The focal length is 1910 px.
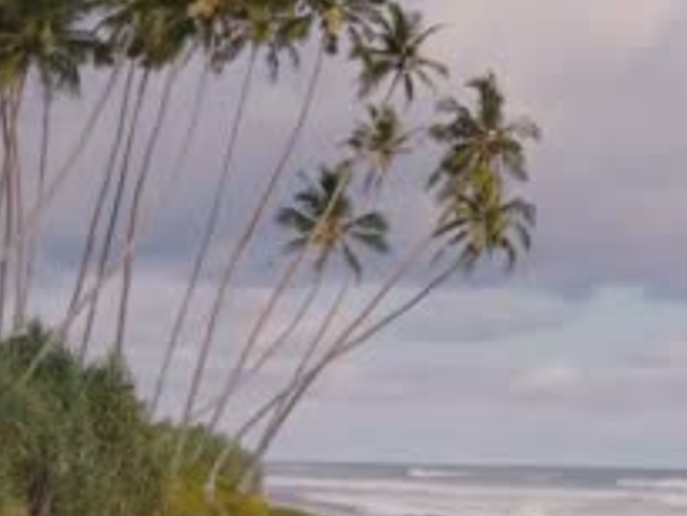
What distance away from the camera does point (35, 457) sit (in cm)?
3066

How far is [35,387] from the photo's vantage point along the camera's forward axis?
1277 inches

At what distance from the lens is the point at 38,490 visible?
31349 mm

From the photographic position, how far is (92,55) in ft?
145

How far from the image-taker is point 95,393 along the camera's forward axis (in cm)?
3446

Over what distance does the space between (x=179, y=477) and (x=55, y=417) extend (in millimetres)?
12378

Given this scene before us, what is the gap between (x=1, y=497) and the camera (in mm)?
26599

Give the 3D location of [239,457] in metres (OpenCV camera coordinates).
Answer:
(-2.81, 5.46, 53.05)

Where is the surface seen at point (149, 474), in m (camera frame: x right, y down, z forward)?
(-3.44, 3.87, 34.87)

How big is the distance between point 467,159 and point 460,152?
32cm

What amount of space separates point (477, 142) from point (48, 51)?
1488 cm

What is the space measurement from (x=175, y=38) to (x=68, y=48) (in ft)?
9.46

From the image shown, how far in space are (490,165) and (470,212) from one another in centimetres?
148

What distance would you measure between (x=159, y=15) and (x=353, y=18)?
5900 mm

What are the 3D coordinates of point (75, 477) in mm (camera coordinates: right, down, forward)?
(-4309, 3560, 31728)

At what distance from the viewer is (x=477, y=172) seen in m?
52.5

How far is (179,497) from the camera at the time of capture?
42.6 m

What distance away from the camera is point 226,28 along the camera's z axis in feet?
147
